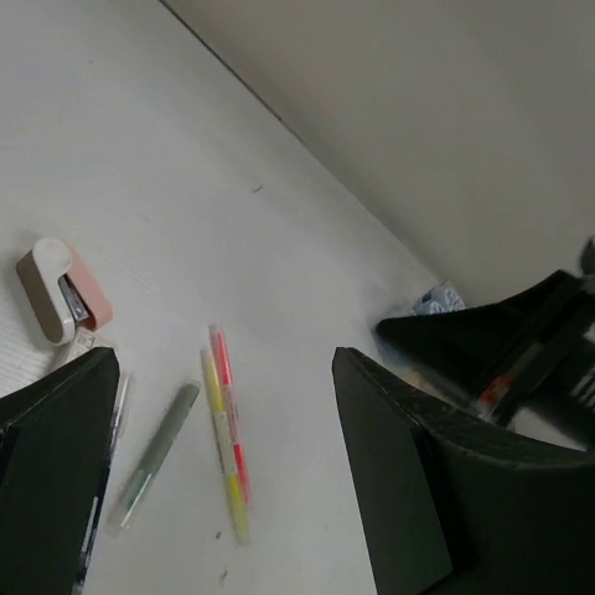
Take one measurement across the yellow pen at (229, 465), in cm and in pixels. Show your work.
Real size: about 15.1 cm
Endpoints: (206, 349), (245, 544)
Size in pixels = sqrt((245 - 206)^2 + (544 - 349)^2) = 199 px
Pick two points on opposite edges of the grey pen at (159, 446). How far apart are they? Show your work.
Real size: about 11.9 cm
Endpoints: (112, 532), (195, 382)
Size in pixels = sqrt((195 - 112)^2 + (532 - 382)^2) = 171 px
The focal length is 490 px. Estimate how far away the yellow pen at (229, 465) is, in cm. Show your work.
Depth = focal length * real size / size in pixels = 490 * 15.1 / 199 = 37.2 cm
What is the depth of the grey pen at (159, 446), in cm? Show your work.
Depth = focal length * real size / size in pixels = 490 * 11.9 / 171 = 34.1 cm
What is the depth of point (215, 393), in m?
0.385
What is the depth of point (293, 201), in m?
0.579
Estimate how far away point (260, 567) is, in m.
0.365
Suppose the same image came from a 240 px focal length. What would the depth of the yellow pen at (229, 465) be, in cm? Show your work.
Depth = focal length * real size / size in pixels = 240 * 15.1 / 199 = 18.2 cm
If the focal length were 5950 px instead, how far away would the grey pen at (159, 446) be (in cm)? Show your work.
Depth = focal length * real size / size in pixels = 5950 * 11.9 / 171 = 414.1 cm
